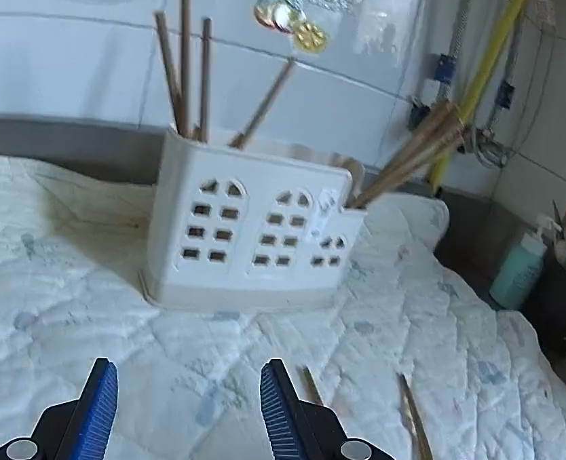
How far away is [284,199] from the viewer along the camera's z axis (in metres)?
0.334

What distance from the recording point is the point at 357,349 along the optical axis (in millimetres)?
372

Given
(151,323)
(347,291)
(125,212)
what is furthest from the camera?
(347,291)

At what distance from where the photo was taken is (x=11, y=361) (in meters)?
0.221

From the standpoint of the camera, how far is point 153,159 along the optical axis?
428 millimetres

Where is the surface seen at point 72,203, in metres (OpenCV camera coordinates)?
(-0.212, -0.030, 0.389)

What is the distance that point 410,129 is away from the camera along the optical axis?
23.20 inches

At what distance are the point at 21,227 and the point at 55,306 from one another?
13.0cm

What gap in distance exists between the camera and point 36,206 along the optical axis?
14.57 inches

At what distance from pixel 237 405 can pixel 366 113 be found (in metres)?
0.420

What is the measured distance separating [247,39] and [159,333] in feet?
1.074

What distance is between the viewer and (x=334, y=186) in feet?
1.155

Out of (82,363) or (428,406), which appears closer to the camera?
(82,363)

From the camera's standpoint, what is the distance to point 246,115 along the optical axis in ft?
1.563

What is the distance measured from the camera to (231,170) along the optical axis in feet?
1.001

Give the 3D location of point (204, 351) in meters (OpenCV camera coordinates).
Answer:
(-0.058, 0.092, 0.303)

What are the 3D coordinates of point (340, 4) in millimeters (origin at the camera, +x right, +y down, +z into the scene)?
(83, -275, 460)

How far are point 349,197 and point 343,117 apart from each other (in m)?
0.181

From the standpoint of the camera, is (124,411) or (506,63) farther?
(506,63)

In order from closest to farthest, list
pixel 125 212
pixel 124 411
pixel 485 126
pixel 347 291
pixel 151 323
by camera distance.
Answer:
pixel 124 411 → pixel 151 323 → pixel 125 212 → pixel 347 291 → pixel 485 126

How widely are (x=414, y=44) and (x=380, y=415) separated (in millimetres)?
474

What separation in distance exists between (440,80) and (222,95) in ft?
1.021

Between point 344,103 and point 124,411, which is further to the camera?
point 344,103
